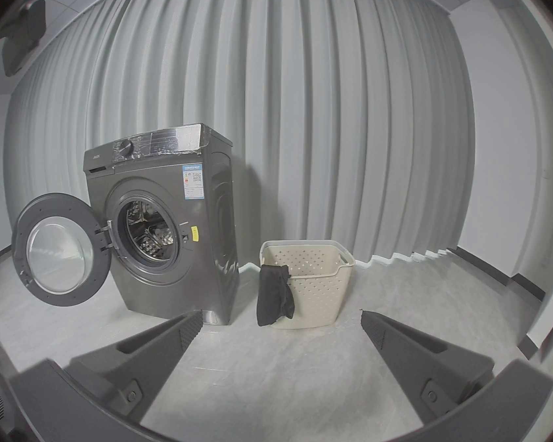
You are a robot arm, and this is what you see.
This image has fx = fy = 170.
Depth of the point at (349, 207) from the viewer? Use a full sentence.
The point at (349, 207) sits 113.1cm from the camera.
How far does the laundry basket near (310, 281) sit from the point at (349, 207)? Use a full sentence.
The distance separating the point at (349, 207) and the laundry basket near (310, 281) is roughly 71.0cm.
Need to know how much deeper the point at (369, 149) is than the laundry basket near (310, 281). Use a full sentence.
The camera's distance to the point at (369, 149) is greater than its distance to the laundry basket near (310, 281) by 41.3cm.
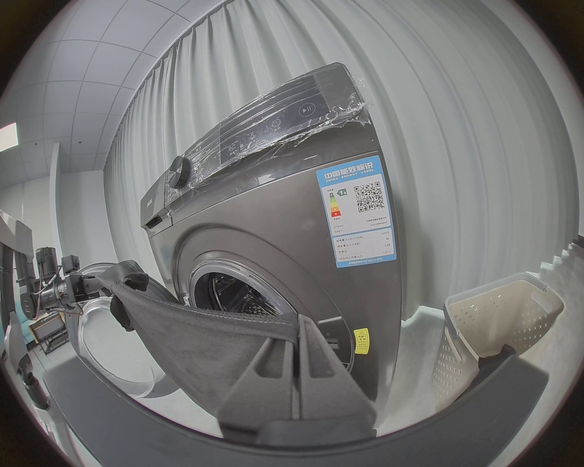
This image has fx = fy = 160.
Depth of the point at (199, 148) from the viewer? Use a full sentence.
The point at (199, 148) sits 23.1cm from the camera.
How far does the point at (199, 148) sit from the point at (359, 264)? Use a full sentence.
The distance separating the point at (359, 264) and the point at (199, 148) is roughly 30.9cm.
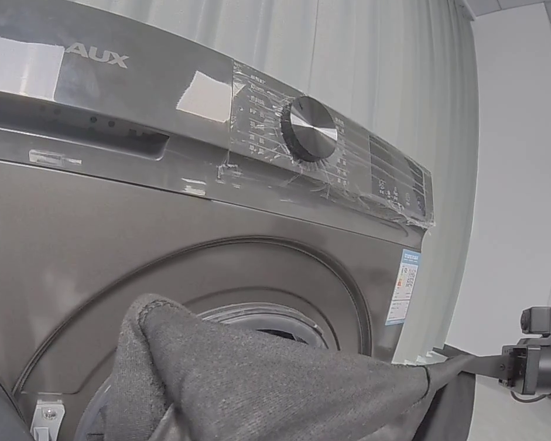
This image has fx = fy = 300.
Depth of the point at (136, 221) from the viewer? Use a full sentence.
The point at (136, 221) sits 19.5cm from the camera.
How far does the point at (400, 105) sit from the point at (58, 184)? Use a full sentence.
The distance separating the point at (58, 184) and the point at (400, 105) is roughly 157.9cm.
